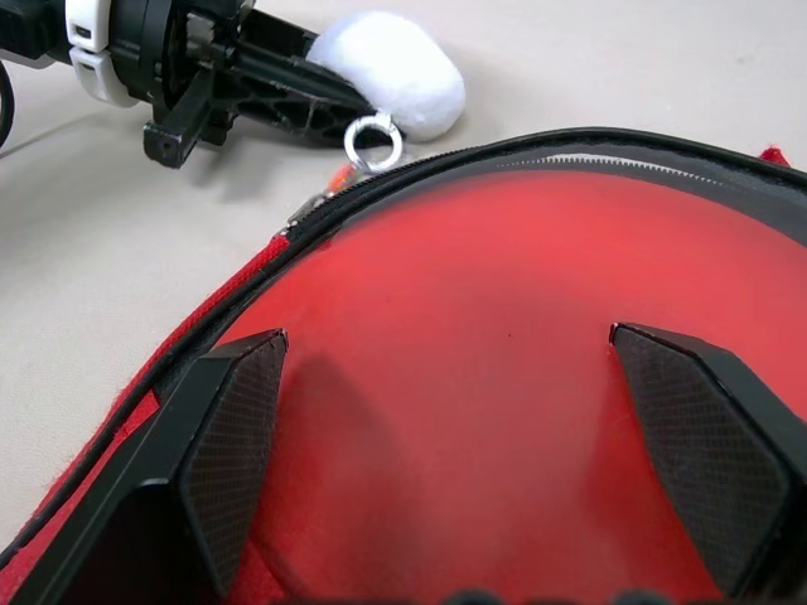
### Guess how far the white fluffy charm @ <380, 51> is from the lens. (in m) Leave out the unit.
0.186

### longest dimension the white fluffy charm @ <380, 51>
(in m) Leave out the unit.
0.060

